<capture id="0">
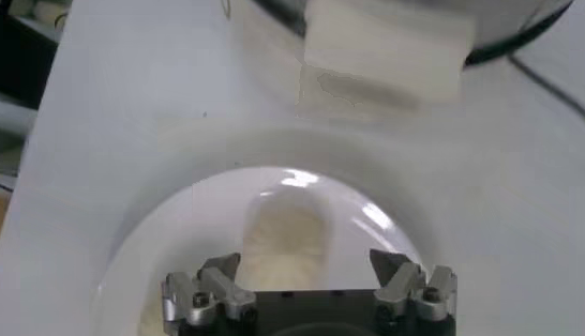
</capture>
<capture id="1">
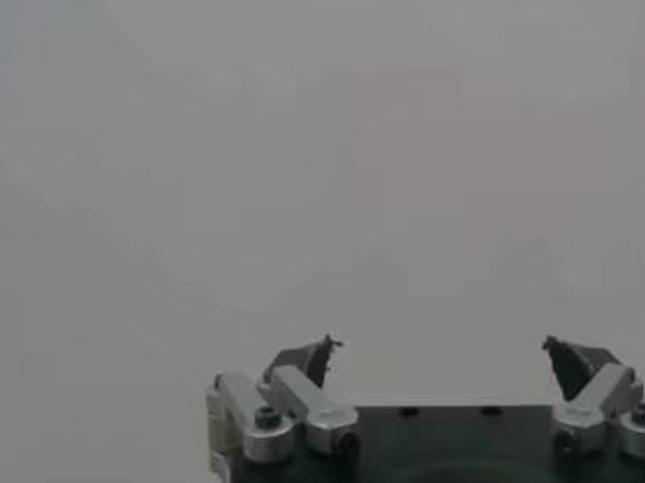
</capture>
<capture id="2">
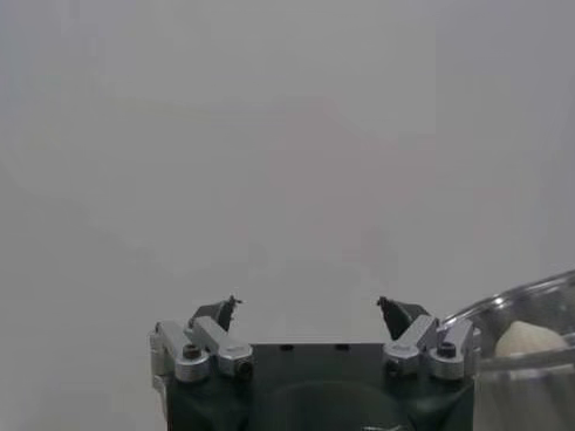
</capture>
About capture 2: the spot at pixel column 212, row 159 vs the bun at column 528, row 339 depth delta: 13 centimetres
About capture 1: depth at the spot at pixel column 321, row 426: 15 centimetres
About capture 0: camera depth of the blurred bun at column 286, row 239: 33 centimetres
